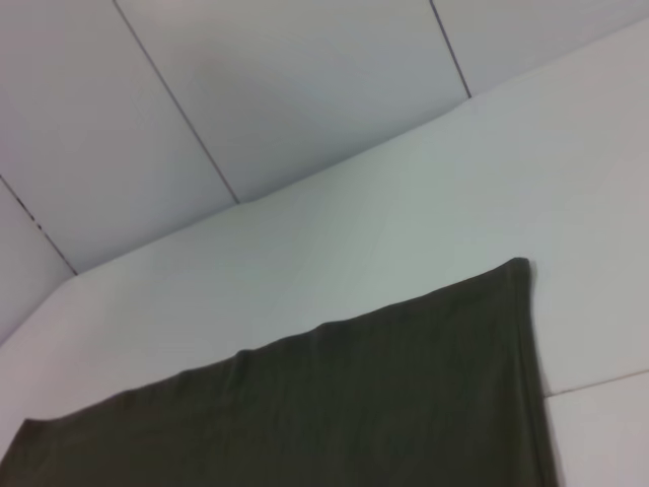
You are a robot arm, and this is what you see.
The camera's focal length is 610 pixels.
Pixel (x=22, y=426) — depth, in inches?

25.6 in, roughly.

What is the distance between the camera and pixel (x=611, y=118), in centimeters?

About 57.4 cm from the camera.

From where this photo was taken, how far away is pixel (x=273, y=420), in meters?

0.432 m from the camera.

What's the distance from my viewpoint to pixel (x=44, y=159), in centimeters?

Looks like 104.0 cm.

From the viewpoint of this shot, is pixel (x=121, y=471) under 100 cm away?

yes

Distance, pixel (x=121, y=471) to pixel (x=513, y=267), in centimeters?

I get 33.4 cm.

